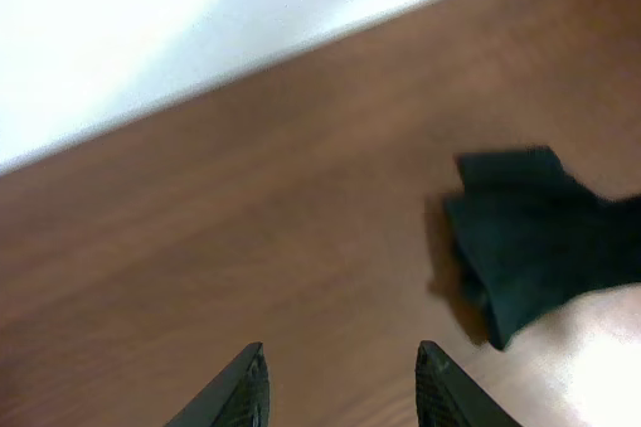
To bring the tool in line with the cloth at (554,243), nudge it right.
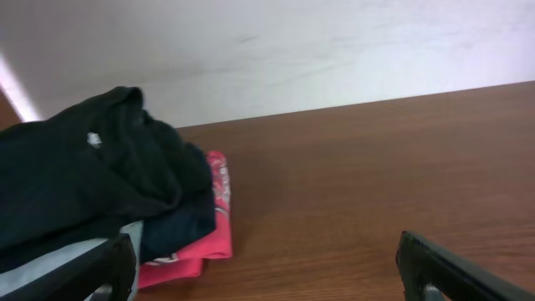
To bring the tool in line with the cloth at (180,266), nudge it left.
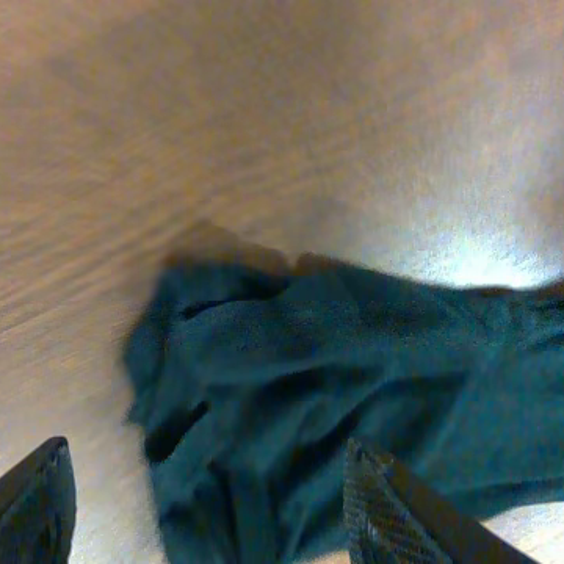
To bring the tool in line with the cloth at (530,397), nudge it right.
